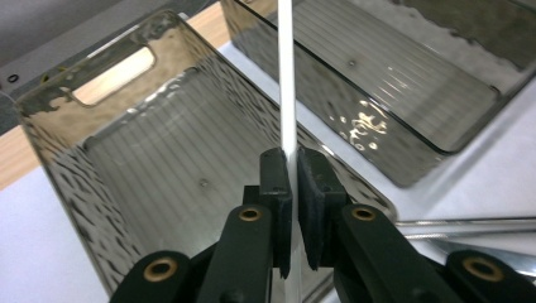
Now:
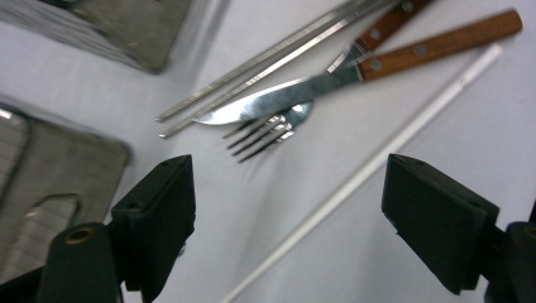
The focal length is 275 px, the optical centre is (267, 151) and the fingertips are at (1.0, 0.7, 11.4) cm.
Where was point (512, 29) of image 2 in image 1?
out of view
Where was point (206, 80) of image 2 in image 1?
[440, 211]
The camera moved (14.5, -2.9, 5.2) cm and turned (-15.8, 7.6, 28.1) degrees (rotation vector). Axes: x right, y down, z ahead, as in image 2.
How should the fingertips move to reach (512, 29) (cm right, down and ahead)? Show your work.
In image 1: out of view, so can't triangulate
Depth by eye ≈ 16.2 cm
Right of the camera = (x − centre x) × depth / focal length = (512 − 267) × 16.2 / 275 = 14.4 cm
Down from the camera = (y − centre y) × depth / focal length = (29 − 151) × 16.2 / 275 = -7.2 cm
Offset = (right, down, depth) − fingertips = (14.4, -7.2, 16.2) − (1.0, 0.7, 11.4) = (13.4, -7.9, 4.8) cm
Between the fingers? no
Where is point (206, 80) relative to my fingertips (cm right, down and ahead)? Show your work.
In image 1: (440, 211)
Lens distortion: small
Corrected for the turn = (440, 211) rotated by (15.8, -7.6, -28.1) degrees = (386, 61)
Parallax in x = 386 − 206 = 180 px
Pixels from centre = 386 − 267 = 119 px
Depth = (focal length × move right − pixels from centre × move ahead) / parallax = (275 × 14.5 − 119 × 5.2) / 180 = (3987.5 − 618.8) / 180 = 3368.7 / 180 = 18.7 cm
Right of the camera = (x − centre x) × depth / focal length = (206 − 267) × 18.7 / 275 = -4.1 cm
Down from the camera = (y − centre y) × depth / focal length = (80 − 151) × 18.7 / 275 = -4.8 cm
Offset = (right, down, depth) − fingertips = (-4.1, -4.8, 18.7) − (1.0, 0.7, 11.4) = (-5.1, -5.5, 7.3) cm
Between the fingers? no
